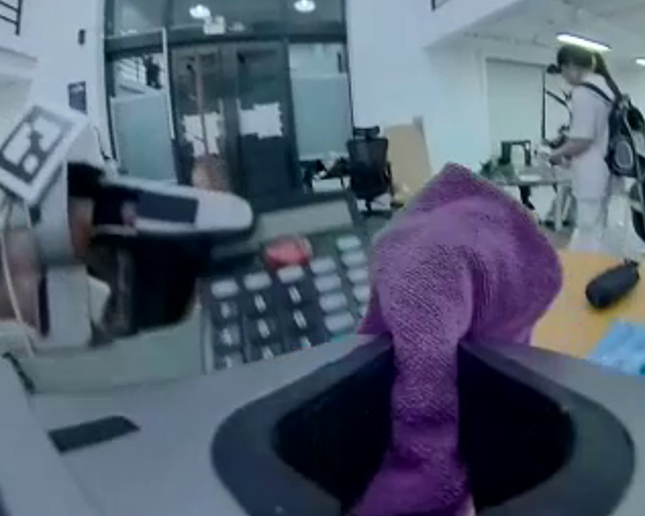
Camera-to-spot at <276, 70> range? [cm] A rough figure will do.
393 centimetres.
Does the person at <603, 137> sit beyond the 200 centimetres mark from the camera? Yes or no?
No.
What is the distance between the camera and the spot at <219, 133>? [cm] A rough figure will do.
417 centimetres.
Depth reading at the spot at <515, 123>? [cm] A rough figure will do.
440 centimetres.
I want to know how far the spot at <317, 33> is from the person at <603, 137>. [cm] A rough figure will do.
406 centimetres.
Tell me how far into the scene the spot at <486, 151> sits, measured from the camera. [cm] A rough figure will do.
444 centimetres.
